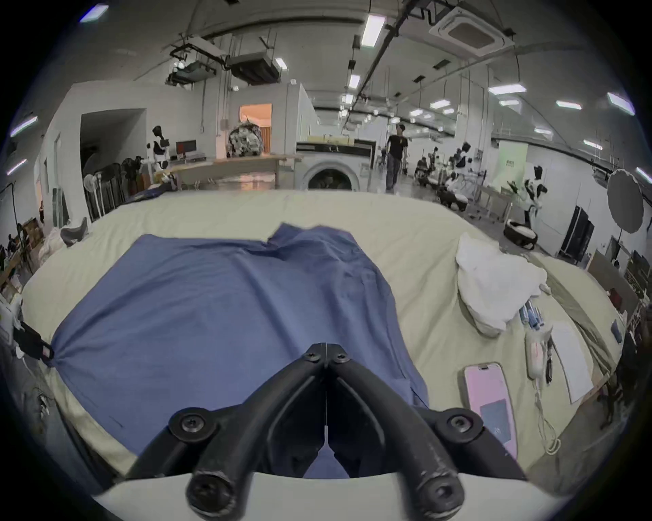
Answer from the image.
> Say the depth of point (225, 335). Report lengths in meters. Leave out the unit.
0.231
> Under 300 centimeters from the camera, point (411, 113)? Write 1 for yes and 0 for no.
0
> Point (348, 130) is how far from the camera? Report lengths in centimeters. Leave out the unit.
661.4
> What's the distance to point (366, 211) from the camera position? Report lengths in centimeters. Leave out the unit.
68.9
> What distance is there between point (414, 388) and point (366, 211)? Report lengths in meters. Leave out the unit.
0.611
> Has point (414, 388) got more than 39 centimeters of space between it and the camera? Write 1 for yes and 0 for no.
0
